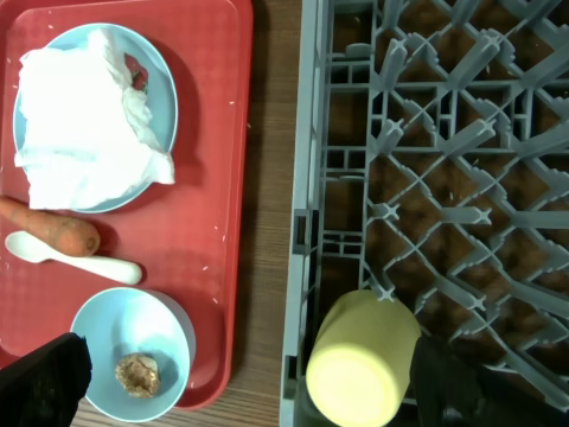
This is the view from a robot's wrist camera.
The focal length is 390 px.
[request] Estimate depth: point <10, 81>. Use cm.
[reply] 39.5
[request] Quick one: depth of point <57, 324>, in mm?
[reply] 384
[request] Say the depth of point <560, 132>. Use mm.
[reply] 259
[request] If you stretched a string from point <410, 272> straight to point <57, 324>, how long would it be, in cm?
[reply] 35.4
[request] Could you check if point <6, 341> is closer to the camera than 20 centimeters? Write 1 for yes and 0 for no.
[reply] 0
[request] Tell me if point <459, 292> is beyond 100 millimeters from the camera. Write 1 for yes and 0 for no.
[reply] 1
